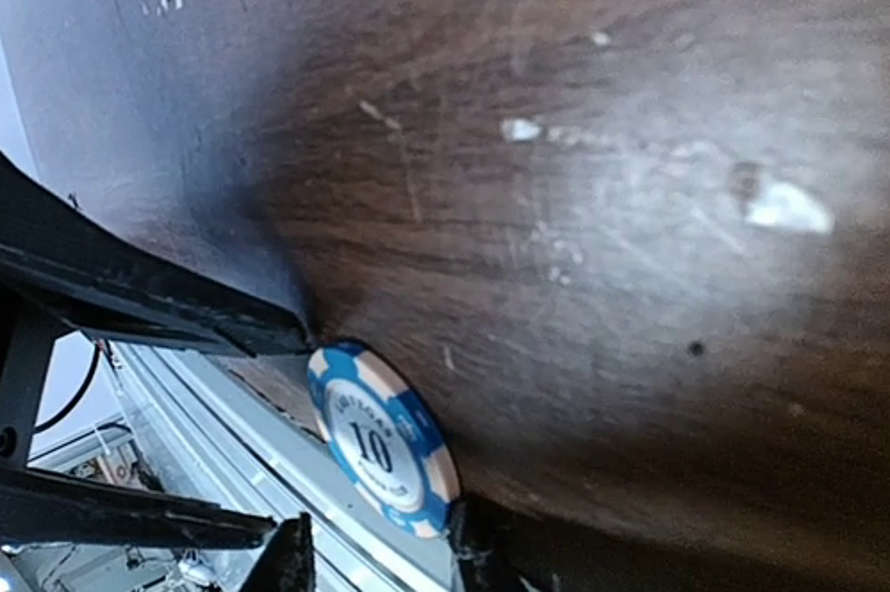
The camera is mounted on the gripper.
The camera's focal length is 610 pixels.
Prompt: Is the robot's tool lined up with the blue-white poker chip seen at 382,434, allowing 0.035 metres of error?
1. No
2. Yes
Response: 2

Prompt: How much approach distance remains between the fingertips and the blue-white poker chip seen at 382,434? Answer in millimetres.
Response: 11 millimetres.

